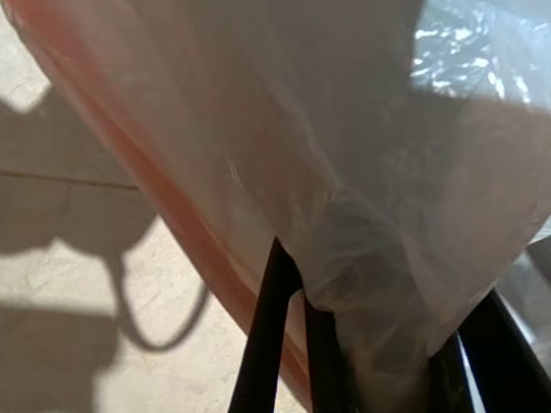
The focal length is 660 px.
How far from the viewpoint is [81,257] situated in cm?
46.0

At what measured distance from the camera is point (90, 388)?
0.487 m

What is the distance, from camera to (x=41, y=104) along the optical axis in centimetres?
43.1

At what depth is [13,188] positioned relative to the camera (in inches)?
17.40

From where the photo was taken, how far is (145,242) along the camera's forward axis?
0.462 meters

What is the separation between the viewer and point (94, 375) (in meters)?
0.485

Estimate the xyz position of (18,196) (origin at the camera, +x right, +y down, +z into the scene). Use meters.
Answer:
(-0.168, -0.005, 0.444)

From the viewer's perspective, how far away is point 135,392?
49.2 centimetres

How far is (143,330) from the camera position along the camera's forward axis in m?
0.480

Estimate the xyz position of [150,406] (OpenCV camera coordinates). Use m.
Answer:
(-0.095, 0.152, 0.497)

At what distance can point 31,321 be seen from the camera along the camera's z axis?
1.536 ft
